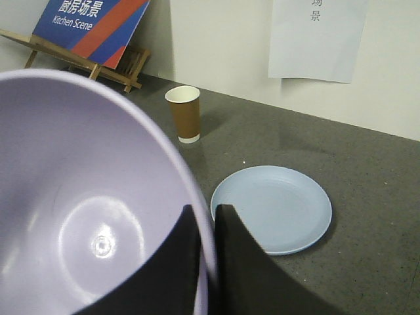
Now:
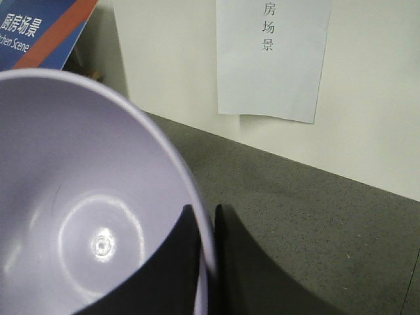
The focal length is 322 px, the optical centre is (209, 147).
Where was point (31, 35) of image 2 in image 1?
[94, 16]
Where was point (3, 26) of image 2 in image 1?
[62, 9]
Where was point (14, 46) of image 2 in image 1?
[76, 25]
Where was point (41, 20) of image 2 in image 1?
[102, 2]
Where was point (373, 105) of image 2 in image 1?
[403, 64]
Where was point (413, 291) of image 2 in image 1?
out of view
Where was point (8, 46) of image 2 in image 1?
[70, 26]
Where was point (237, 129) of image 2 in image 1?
[279, 94]
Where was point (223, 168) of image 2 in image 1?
[270, 126]
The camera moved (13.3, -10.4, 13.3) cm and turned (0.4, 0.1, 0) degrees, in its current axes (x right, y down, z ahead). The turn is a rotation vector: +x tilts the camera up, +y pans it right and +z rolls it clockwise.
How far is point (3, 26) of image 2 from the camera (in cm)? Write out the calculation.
Same point in image 1: (62, 9)
Lens distortion: small
Corrected for the turn = (62, 9) rotated by (-0.4, -0.1, 0) degrees = (62, 12)
Disparity in x = 62 - 3 = 59 px
Pixels from centre = 62 - 209 = -147 px
Depth = (focal length · move right - pixels from centre · move ahead) / disparity = (322 · 13.3 - (-147) · 13.3) / 59 = (4282.6 - (-1955.1)) / 59 = 6237.7 / 59 = 105.7 cm
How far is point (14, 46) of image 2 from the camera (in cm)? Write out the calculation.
Same point in image 1: (76, 25)
Lens distortion: small
Corrected for the turn = (76, 25) rotated by (-0.4, -0.1, 0) degrees = (76, 27)
Disparity in x = 76 - 14 = 62 px
Pixels from centre = 76 - 209 = -133 px
Depth = (focal length · move right - pixels from centre · move ahead) / disparity = (322 · 13.3 - (-133) · 13.3) / 62 = (4282.6 - (-1768.9)) / 62 = 6051.5 / 62 = 97.6 cm
